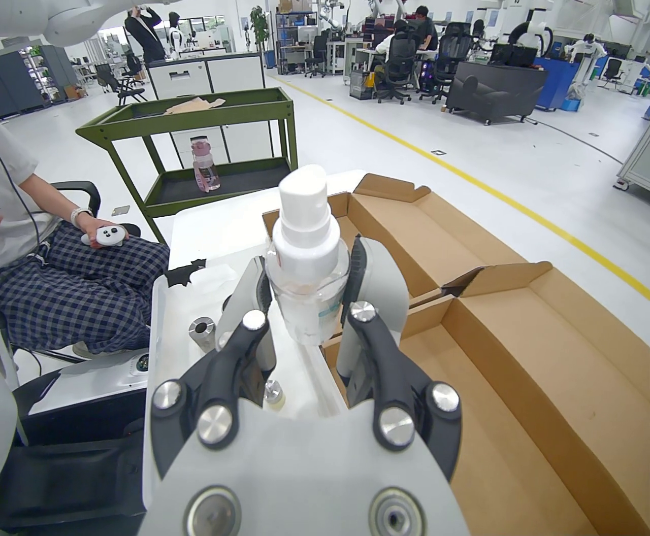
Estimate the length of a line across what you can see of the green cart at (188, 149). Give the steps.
Real span ≈ 67.7 cm
Edge pixels: (124, 182), (290, 99)
Span in pixels = sqrt((290 - 124)^2 + (182 - 99)^2) = 186 px
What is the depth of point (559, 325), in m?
0.352
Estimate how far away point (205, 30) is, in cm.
457.1
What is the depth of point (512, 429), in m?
0.276
